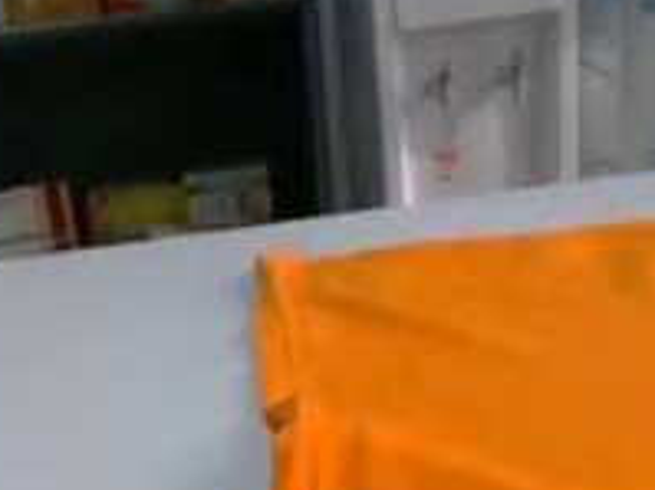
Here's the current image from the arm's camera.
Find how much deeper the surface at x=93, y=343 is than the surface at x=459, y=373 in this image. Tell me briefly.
Around 3.1 inches deeper.
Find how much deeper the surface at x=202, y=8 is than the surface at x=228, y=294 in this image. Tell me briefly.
Around 41.9 inches deeper.
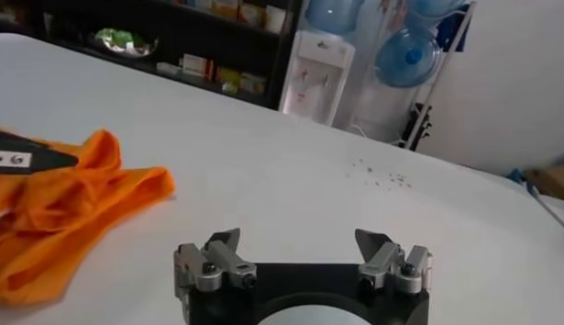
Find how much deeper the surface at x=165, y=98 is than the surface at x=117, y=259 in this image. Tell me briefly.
Around 13.0 inches deeper.
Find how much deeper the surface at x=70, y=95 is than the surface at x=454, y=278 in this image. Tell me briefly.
Around 6.8 inches deeper.
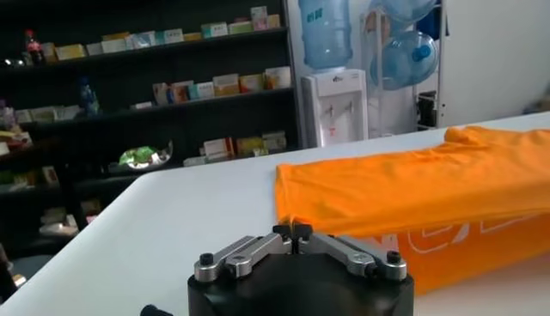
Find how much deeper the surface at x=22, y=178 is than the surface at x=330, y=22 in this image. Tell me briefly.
Around 16.3 inches deeper.
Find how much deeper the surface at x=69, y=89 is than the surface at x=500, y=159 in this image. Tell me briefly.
Around 52.7 inches deeper.
